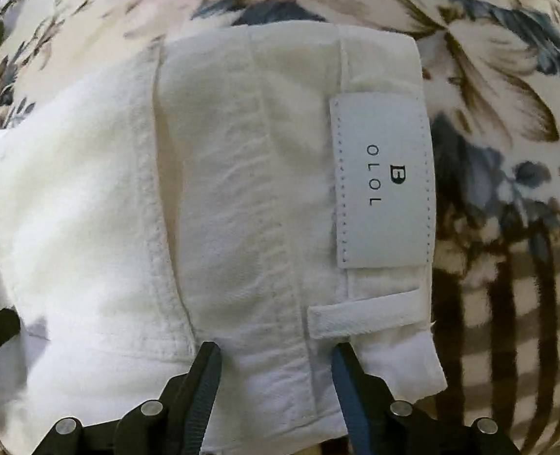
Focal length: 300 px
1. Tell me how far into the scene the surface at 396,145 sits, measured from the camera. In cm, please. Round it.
about 11 cm
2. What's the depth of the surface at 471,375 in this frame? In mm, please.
about 123 mm
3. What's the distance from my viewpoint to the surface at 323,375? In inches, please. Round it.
about 4 in
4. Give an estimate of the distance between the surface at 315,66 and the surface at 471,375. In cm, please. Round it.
about 17 cm
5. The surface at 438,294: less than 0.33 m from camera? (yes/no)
yes
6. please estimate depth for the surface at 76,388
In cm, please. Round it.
about 13 cm
